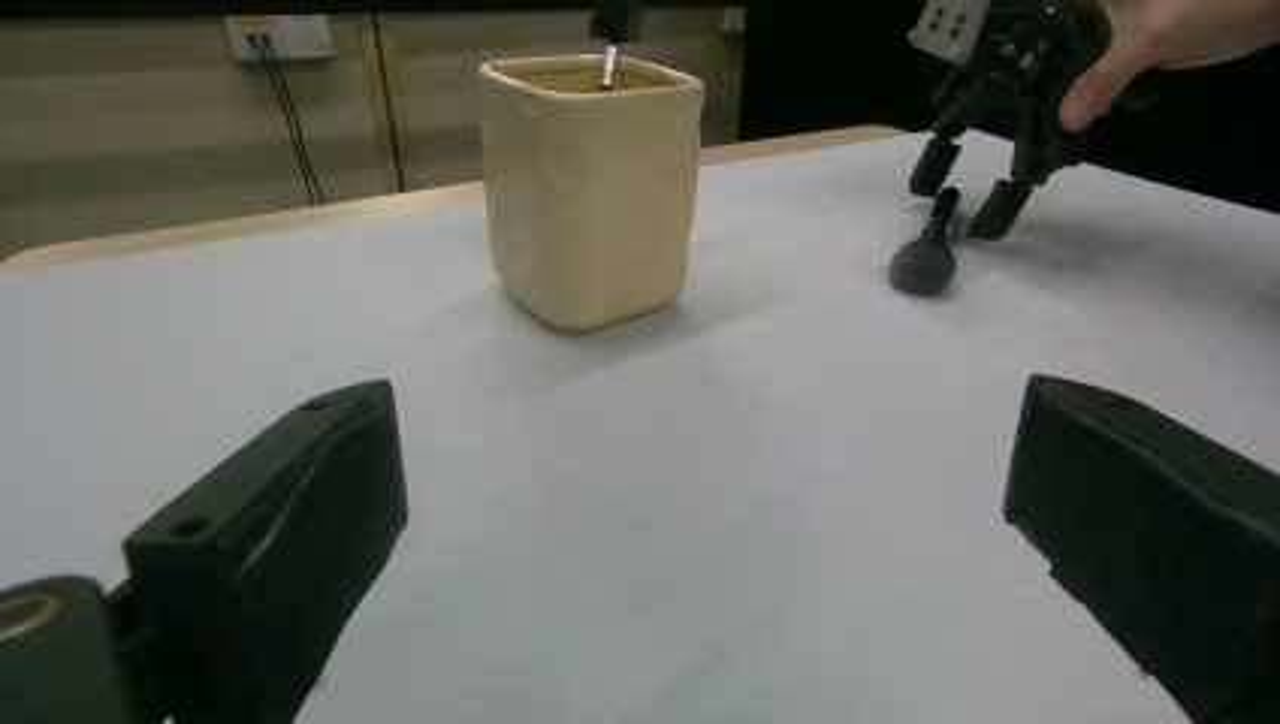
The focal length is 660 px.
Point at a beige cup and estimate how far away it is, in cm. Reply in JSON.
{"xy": [593, 188], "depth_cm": 26.6}
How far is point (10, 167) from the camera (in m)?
1.084
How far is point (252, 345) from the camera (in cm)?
29.3
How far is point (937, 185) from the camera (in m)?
0.469
